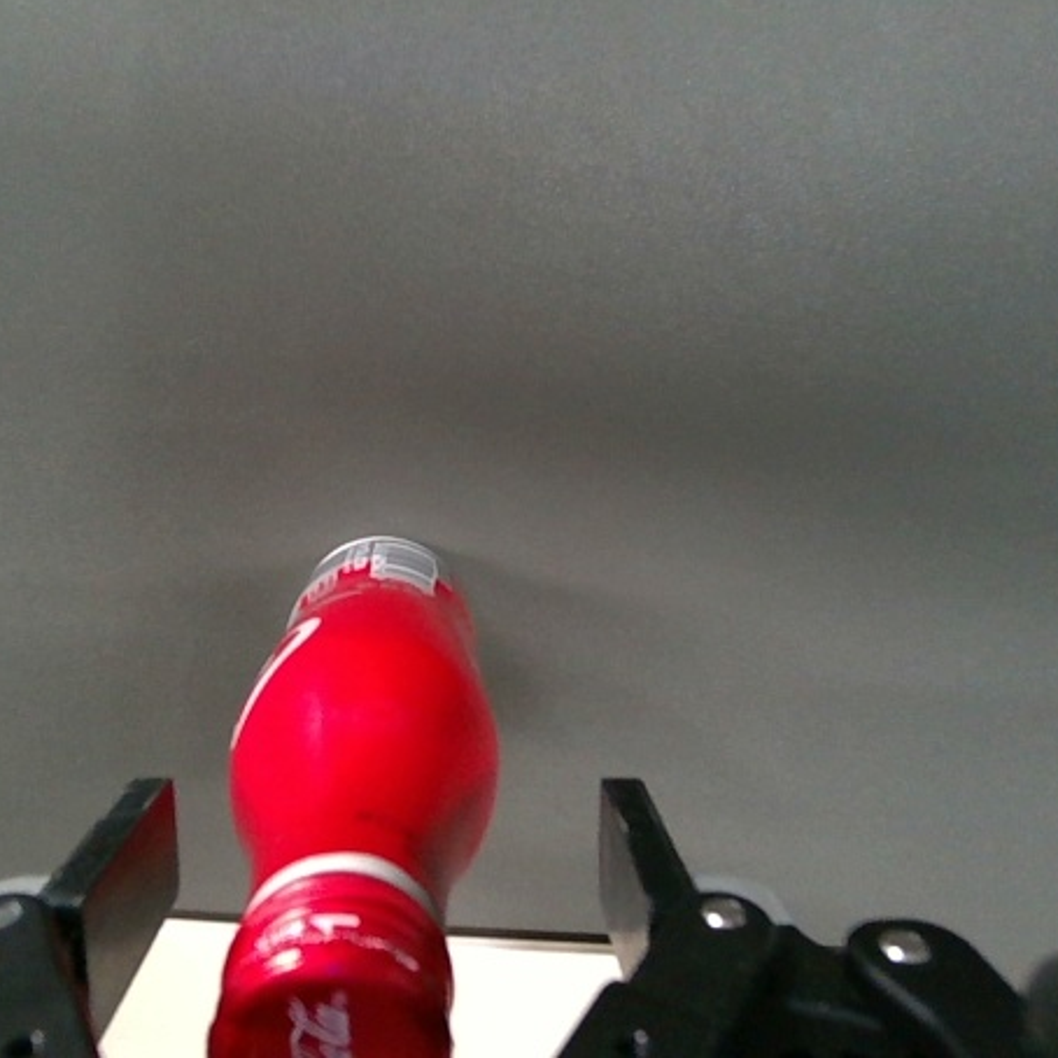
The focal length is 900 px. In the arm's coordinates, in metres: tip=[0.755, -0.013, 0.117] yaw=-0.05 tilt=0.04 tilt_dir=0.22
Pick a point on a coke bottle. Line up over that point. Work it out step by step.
Coke bottle: pixel (360, 746)
Spot straight below the gripper: (376, 808)
Offset right in the image ≈ -0.001 m
Offset up in the image ≈ 0.017 m
Image right, in the arm's axes = (cos(yaw), sin(yaw)) = (cos(-0.05), sin(-0.05)) = (0.999, -0.050)
Image up, in the arm's axes = (-sin(yaw), cos(yaw)) = (0.050, 0.999)
Move = offset right × image right + offset up × image up = -0.001 × (0.999, -0.050) + 0.017 × (0.050, 0.999) = (0.000, 0.017) m
Goal = tip + move = (0.755, -0.013) + (0.000, 0.017) = (0.755, 0.004) m
Length of the move = √(0.000² + 0.017²) = 0.017 m
Lined up before moving (within 0.02 m)? 0.017 < 0.02, so yes
